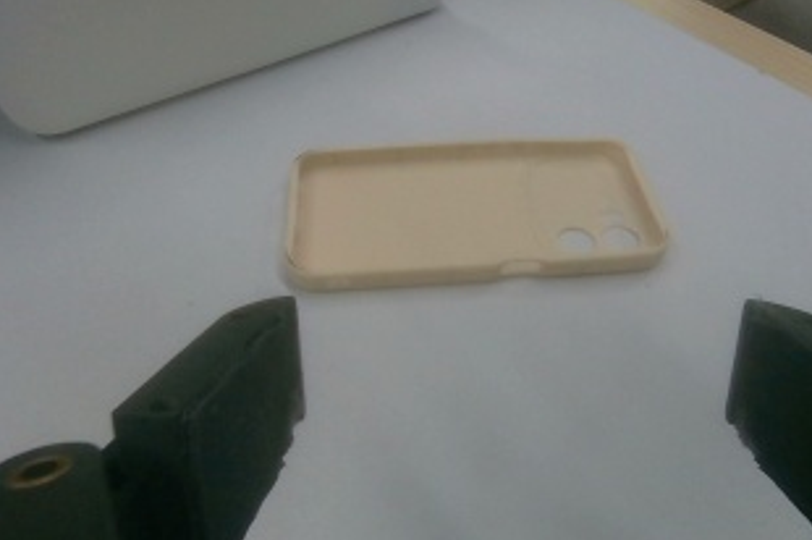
> Quick question, how long is the beige case at <449, 213>, in centimeters? Reply in plain English.
At its longest, the beige case at <449, 213> measures roughly 17.0 centimetres.
